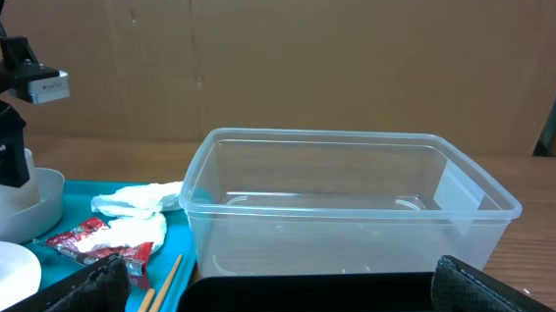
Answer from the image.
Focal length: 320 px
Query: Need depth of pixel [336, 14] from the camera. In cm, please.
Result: 53.0 centimeters
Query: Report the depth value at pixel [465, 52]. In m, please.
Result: 0.551 meters
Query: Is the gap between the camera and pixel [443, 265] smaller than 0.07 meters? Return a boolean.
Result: false
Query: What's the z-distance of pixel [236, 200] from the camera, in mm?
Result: 452 millimeters
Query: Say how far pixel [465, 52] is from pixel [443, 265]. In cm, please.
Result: 58.0 centimeters
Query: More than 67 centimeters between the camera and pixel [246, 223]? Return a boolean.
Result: false
